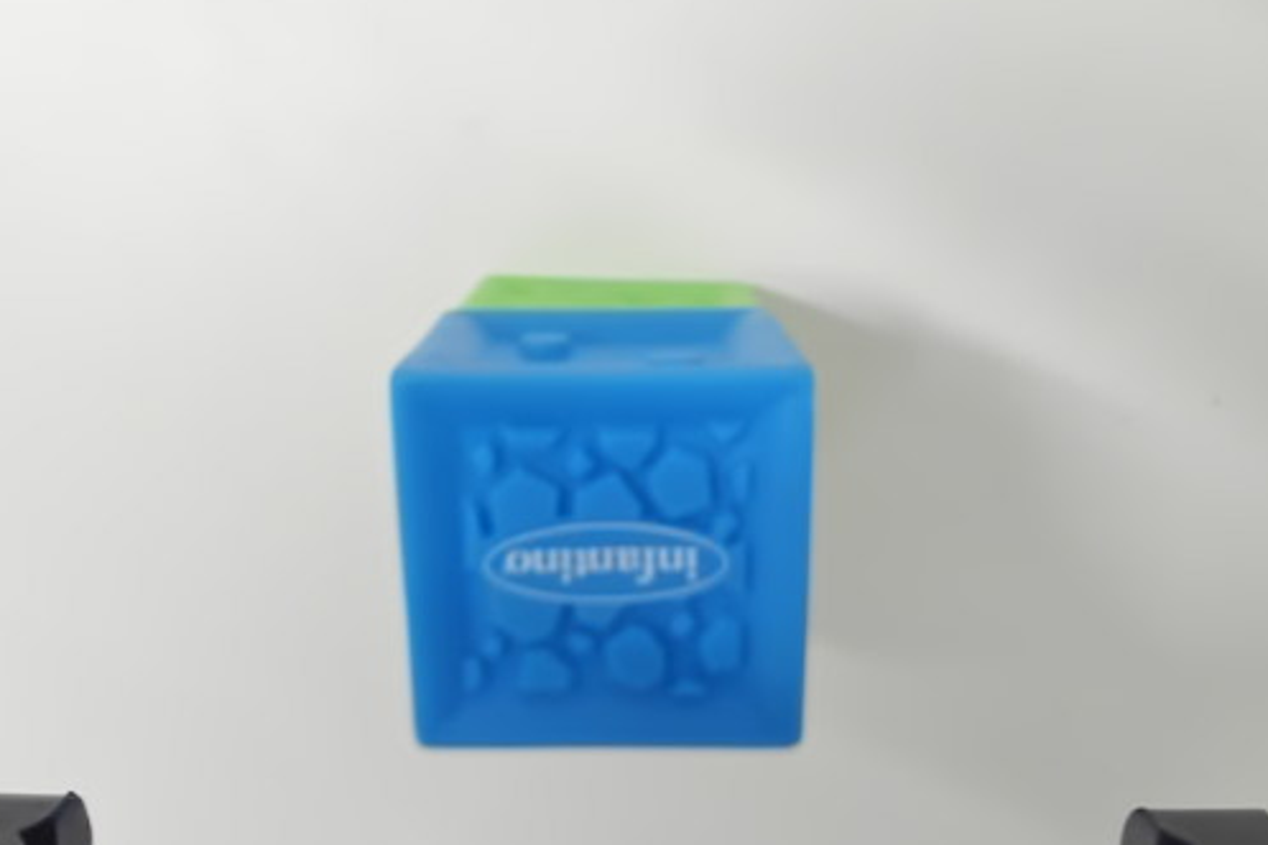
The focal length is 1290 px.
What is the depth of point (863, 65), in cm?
24.7
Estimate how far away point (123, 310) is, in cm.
26.0
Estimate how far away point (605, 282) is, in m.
0.256
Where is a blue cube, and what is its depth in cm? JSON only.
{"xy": [603, 435], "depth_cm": 16.5}
